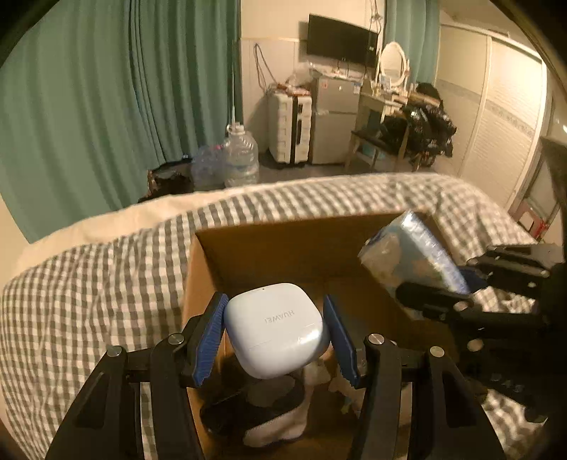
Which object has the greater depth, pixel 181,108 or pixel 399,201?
pixel 181,108
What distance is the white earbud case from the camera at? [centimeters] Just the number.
9.7
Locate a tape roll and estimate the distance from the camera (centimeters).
Not in the image.
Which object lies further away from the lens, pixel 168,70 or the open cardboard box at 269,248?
pixel 168,70
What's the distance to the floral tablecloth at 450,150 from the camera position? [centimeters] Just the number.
No floral tablecloth in view.
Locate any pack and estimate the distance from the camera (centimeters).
411,255, 10.7 centimetres
